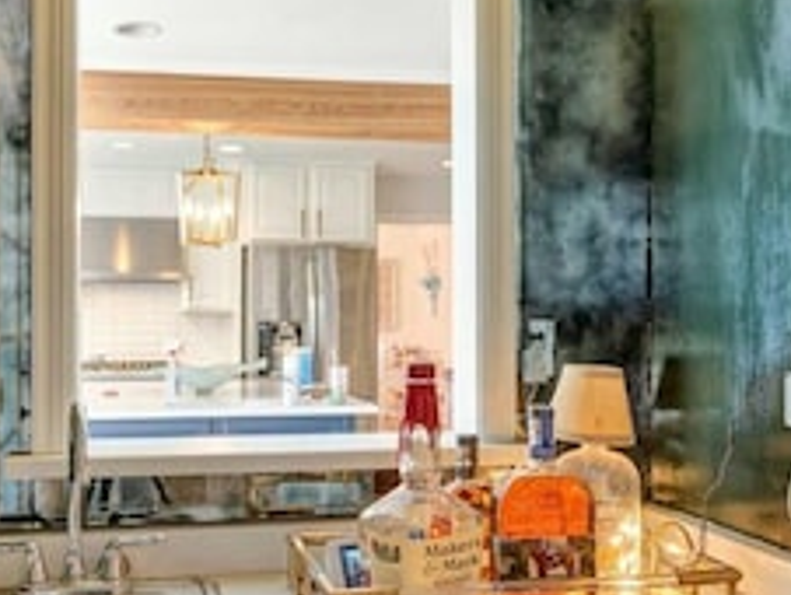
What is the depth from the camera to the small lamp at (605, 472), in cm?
163.5
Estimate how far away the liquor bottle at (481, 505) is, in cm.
159.1
